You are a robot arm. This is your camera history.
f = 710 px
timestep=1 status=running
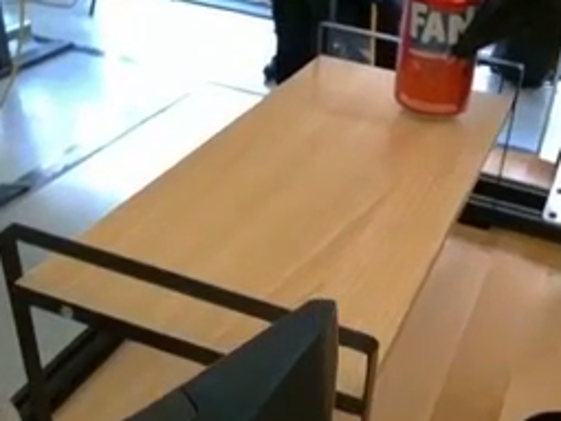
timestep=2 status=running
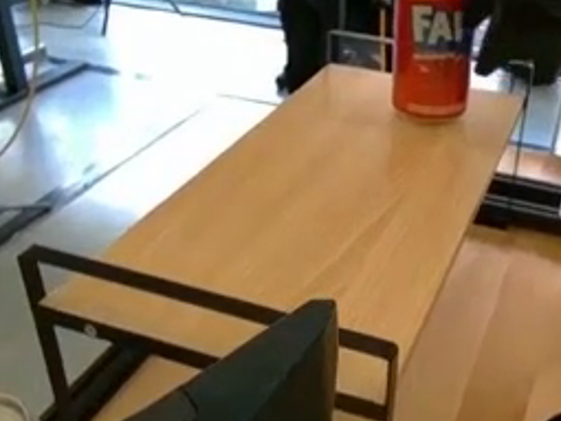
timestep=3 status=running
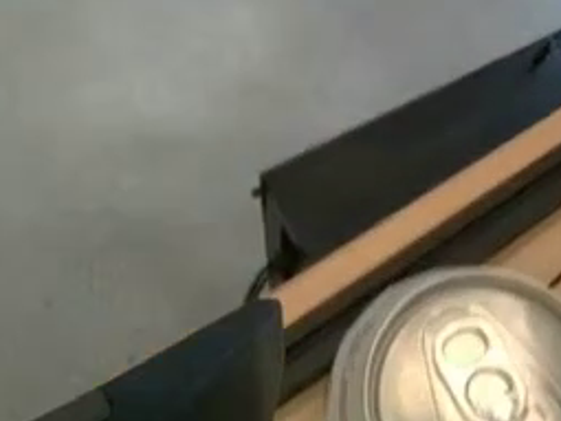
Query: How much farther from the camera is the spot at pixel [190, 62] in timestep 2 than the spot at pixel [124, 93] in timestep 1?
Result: 45.6 centimetres
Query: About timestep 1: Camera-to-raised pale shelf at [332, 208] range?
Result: 47.2 centimetres
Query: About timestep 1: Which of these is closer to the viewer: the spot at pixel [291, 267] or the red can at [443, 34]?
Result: the spot at pixel [291, 267]
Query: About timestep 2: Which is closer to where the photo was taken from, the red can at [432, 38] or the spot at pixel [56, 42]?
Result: the red can at [432, 38]
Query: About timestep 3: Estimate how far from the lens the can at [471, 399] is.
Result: 14.0 centimetres
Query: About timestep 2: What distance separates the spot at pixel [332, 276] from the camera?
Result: 41.6 centimetres
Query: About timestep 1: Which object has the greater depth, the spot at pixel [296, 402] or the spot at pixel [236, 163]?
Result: the spot at pixel [236, 163]
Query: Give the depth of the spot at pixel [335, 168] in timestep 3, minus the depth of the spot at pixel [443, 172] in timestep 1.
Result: 29.2 centimetres
